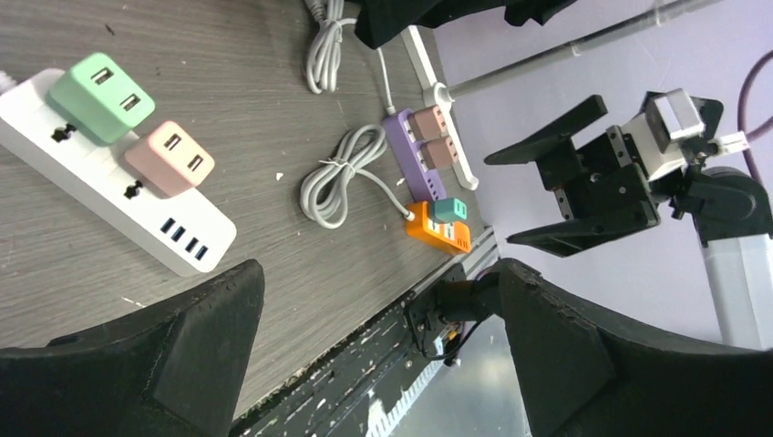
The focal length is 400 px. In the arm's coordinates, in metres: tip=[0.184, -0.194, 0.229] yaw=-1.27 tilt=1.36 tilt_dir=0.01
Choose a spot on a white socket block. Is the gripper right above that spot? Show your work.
White socket block: pixel (78, 164)
Where the gripper would land: (125, 309)
Gap right in the picture ≈ -0.055 m
Gap up in the picture ≈ 0.081 m
Picture right, in the arm's axes = (cos(yaw), sin(yaw)) = (cos(-1.27), sin(-1.27)) = (0.296, -0.955)
Picture up, in the arm's axes = (-sin(yaw), cos(yaw)) = (0.955, 0.296)
Move = gap right × picture right + gap up × picture up = -0.055 × (0.296, -0.955) + 0.081 × (0.955, 0.296) = (0.061, 0.077) m
New position = tip + move = (0.184, -0.194) + (0.061, 0.077) = (0.245, -0.117) m
Length of the move = √(0.061² + 0.077²) = 0.098 m
Lined up (within 0.02 m)? 0.098 ≥ 0.02, so no
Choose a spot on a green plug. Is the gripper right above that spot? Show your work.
Green plug: pixel (97, 97)
Where the gripper would land: (125, 309)
Gap right in the picture ≈ -0.066 m
Gap up in the picture ≈ 0.102 m
Picture right, in the arm's axes = (cos(yaw), sin(yaw)) = (cos(-1.27), sin(-1.27)) = (0.296, -0.955)
Picture up, in the arm's axes = (-sin(yaw), cos(yaw)) = (0.955, 0.296)
Move = gap right × picture right + gap up × picture up = -0.066 × (0.296, -0.955) + 0.102 × (0.955, 0.296) = (0.078, 0.093) m
New position = tip + move = (0.184, -0.194) + (0.078, 0.093) = (0.262, -0.101) m
Length of the move = √(0.078² + 0.093²) = 0.121 m
Lined up (within 0.02 m)? 0.121 ≥ 0.02, so no
